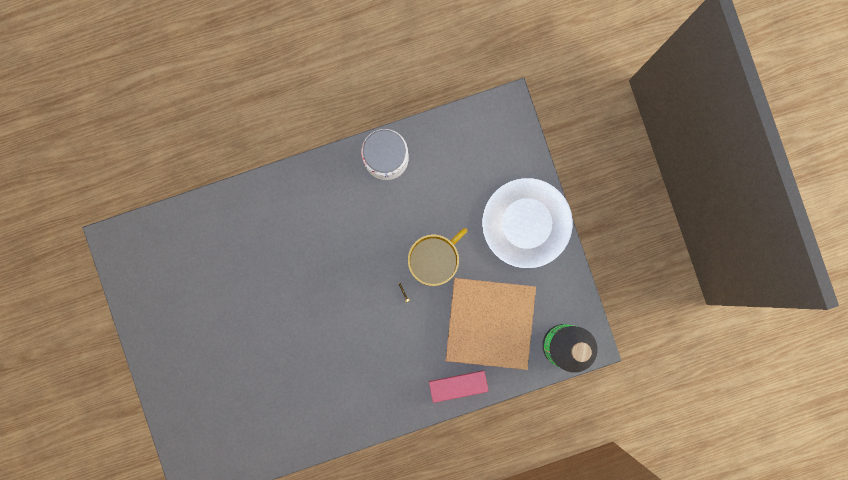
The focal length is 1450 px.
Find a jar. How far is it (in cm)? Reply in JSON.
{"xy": [385, 154], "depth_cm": 245.4}
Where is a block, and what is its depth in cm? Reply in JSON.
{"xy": [458, 386], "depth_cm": 254.3}
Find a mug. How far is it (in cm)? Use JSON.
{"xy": [434, 258], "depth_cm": 257.4}
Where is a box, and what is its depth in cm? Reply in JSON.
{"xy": [490, 323], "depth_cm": 254.9}
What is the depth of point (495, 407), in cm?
336.5
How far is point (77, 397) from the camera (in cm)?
336.7
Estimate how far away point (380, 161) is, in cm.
245.3
